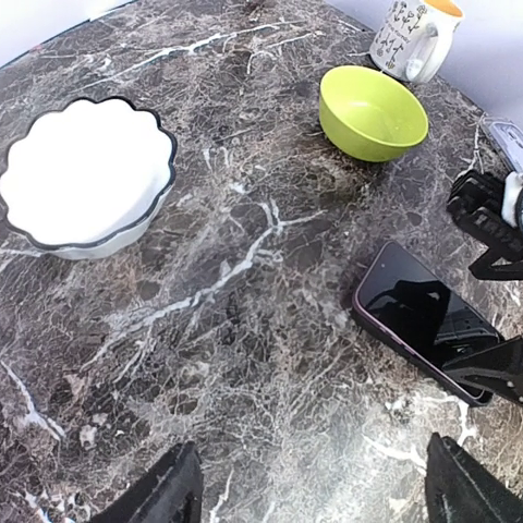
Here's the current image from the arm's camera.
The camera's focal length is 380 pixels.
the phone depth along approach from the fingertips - 7.4 inches
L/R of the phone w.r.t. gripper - right
